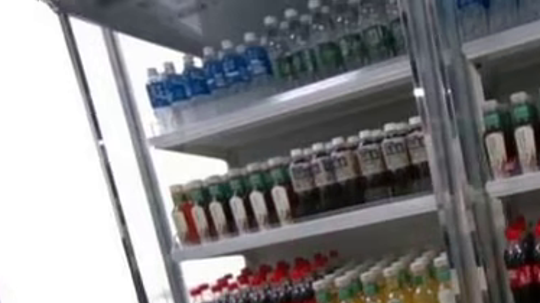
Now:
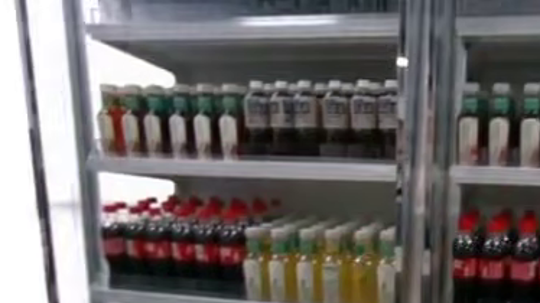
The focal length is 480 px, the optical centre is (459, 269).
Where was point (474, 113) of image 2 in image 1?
[497, 128]
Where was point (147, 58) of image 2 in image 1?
[202, 153]
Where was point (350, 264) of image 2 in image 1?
[411, 296]
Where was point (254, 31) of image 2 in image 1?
[285, 105]
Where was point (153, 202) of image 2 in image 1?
[230, 278]
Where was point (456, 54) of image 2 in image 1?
[469, 77]
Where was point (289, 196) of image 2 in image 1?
[345, 245]
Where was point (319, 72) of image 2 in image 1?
[349, 127]
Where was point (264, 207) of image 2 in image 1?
[325, 260]
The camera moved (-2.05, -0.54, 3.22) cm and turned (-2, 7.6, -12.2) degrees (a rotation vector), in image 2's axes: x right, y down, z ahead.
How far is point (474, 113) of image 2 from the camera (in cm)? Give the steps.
In image 1: (497, 128)
Lens distortion: small
With the camera's turn undone = (497, 128) rotated by (2, -7.6, 12.2) degrees = (465, 115)
Parallax in x = 465 - 474 = -9 px, too small to triangulate
Depth ≈ 113.2 cm
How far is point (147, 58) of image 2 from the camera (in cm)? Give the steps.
In image 1: (202, 153)
Lens distortion: small
With the camera's turn undone = (202, 153) rotated by (2, -7.6, 12.2) degrees = (146, 61)
Parallax in y = 61 - 58 = 3 px, too small to triangulate
Depth ≈ 144.5 cm
